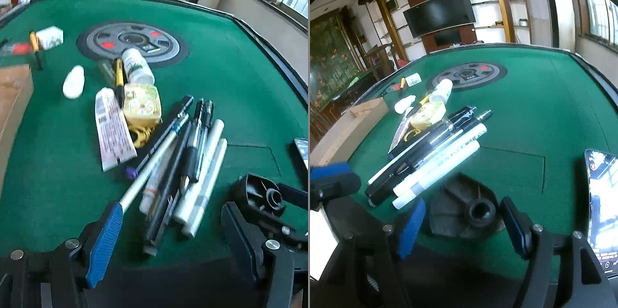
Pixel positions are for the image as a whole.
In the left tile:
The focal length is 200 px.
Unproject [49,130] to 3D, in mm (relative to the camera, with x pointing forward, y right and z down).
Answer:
(204, -119, -27)

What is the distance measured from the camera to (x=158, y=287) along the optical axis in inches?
5.37

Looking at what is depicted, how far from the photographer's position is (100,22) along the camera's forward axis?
1.275 feet

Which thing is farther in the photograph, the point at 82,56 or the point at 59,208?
the point at 82,56

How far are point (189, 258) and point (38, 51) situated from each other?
37.5 cm

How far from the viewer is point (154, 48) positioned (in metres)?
0.344

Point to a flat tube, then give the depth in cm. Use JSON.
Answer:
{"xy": [112, 130], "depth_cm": 20.2}

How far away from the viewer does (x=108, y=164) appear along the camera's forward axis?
0.190 meters

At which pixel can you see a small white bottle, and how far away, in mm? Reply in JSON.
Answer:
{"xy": [137, 65], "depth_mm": 245}

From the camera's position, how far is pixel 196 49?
0.377 metres

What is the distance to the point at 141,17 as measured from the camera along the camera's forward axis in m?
0.444

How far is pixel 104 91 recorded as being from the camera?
0.226 metres

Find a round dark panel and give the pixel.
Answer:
(133, 44)

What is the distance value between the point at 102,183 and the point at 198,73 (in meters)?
0.248

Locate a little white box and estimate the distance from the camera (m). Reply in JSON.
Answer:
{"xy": [51, 36], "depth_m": 0.290}

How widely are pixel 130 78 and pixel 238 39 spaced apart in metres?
0.448

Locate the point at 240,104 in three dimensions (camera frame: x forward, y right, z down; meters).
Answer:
(0.295, 0.140, -0.082)

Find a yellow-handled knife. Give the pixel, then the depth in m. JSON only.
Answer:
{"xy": [36, 50], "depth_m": 0.271}

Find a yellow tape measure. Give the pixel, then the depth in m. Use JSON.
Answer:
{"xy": [141, 105], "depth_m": 0.224}

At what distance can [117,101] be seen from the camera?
219 mm

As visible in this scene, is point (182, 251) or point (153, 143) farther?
point (153, 143)

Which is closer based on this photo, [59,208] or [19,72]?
[59,208]

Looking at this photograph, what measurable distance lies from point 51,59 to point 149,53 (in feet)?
0.571
